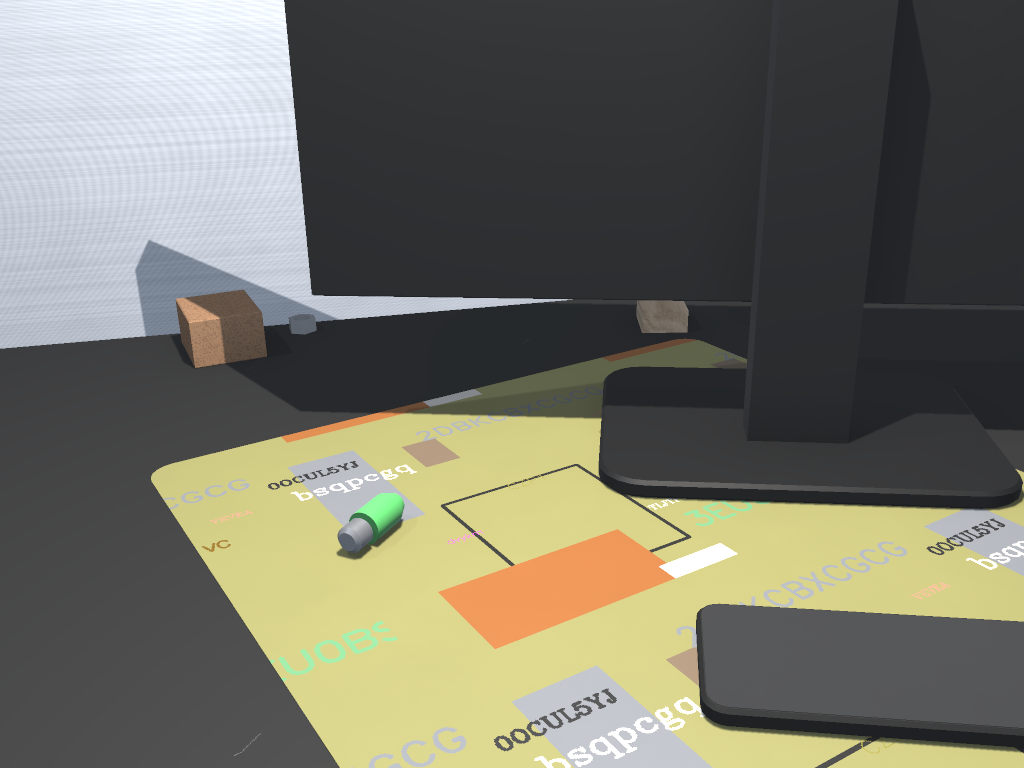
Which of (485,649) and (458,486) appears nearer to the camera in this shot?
(485,649)

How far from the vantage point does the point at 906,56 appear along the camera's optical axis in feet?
1.709

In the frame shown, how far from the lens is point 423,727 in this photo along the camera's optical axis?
1.245 ft

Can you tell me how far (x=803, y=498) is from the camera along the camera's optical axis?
0.529 m

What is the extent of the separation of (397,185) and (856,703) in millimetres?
355

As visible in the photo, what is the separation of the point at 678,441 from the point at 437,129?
0.715 ft

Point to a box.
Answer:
(221, 328)

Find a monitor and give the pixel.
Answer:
(691, 207)

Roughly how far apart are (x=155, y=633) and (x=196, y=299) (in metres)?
0.380

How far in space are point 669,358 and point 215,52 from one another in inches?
16.64

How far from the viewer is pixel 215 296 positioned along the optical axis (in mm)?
773

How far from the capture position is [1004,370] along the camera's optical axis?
27.57 inches

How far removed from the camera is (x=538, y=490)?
0.550m

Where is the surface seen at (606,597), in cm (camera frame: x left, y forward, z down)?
(-4.2, 45.6, 9.4)

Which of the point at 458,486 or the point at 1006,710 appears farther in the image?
the point at 458,486

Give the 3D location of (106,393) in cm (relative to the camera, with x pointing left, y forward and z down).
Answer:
(27.2, 69.1, 0.6)

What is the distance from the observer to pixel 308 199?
581 mm

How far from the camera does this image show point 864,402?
0.627m

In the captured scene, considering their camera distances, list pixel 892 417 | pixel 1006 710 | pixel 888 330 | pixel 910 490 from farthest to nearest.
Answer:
1. pixel 888 330
2. pixel 892 417
3. pixel 910 490
4. pixel 1006 710
